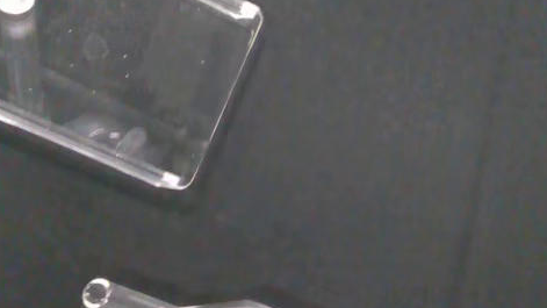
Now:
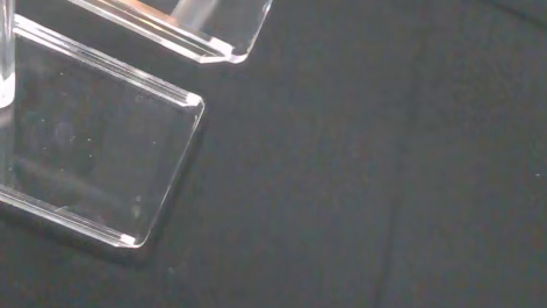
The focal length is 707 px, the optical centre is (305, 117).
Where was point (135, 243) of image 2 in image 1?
[179, 184]
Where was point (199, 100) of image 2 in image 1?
[256, 11]
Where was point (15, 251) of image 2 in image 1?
[38, 189]
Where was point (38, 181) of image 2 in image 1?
[65, 105]
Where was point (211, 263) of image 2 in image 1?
[269, 208]
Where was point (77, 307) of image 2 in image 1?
[109, 259]
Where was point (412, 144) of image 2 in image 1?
[507, 71]
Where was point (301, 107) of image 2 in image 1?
[376, 23]
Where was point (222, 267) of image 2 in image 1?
[282, 214]
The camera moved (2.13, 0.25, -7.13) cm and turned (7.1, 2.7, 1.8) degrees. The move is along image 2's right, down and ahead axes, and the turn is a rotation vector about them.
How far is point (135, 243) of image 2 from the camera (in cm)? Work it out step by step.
Match in image 1: (179, 184)
Lens distortion: small
Without the rotation = (179, 184) rotated by (-7.1, -2.7, -1.8) degrees = (145, 280)
Parallax in y = 280 - 243 = 37 px
Pixels from centre = 280 - 117 = 163 px
Depth = (focal length * move down - pixels from centre * move ahead) / parallax = (707 * 0.25 - 163 * (-7.13)) / 37 = (176.75 - (-1162.19)) / 37 = 1338.94 / 37 = 36.2 cm
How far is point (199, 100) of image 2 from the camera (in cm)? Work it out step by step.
Match in image 1: (256, 11)
Lens distortion: small
Without the rotation = (256, 11) rotated by (-7.1, -2.7, -1.8) degrees = (221, 101)
Parallax in x = 221 - 199 = 22 px
Pixels from centre = 221 - 305 = -84 px
Depth = (focal length * move right - pixels from centre * move ahead) / parallax = (707 * 2.13 - (-84) * (-7.13)) / 22 = (1505.91 - 598.92) / 22 = 906.99 / 22 = 41.2 cm
